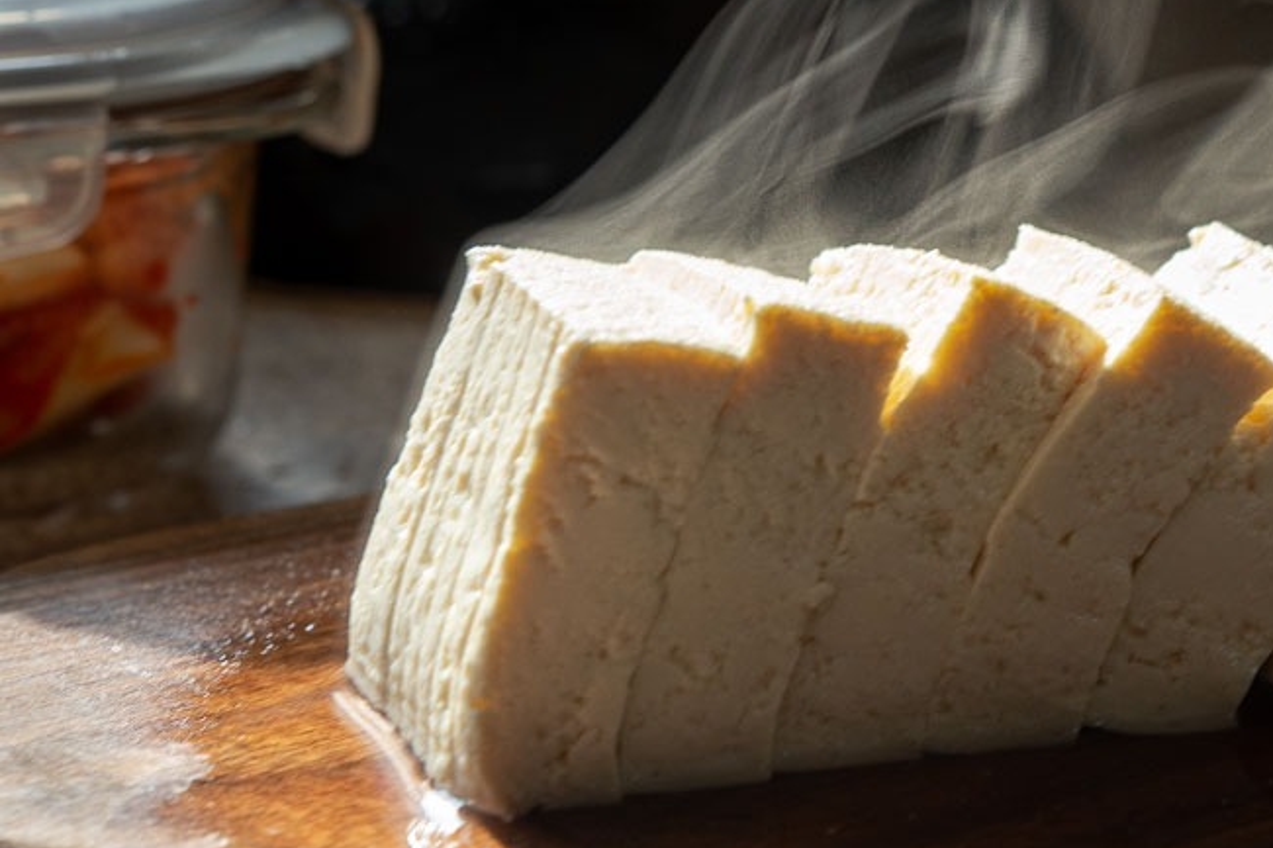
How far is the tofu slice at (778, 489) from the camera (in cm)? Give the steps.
Endpoints: (751, 268), (741, 783)
Real span ≈ 8.0 cm
Span in the image = √((751 − 741)² + (783 − 268)²) = 515 px
Focal length ≈ 7480 px
Depth = focal length × real span / span in the image = 7480 × 8.0 / 515 = 116.2 cm
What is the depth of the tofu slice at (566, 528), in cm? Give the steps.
Endpoints: (612, 263), (459, 799)
Real span ≈ 8.6 cm
Span in the image = √((612 − 459)² + (799 − 263)²) = 557 px
Depth = focal length × real span / span in the image = 7480 × 8.6 / 557 = 115.5 cm
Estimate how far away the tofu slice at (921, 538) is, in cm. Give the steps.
Endpoints: (938, 252), (901, 759)
Real span ≈ 8.0 cm
Span in the image = √((938 − 901)² + (759 − 252)²) = 508 px
Depth = focal length × real span / span in the image = 7480 × 8.0 / 508 = 117.8 cm
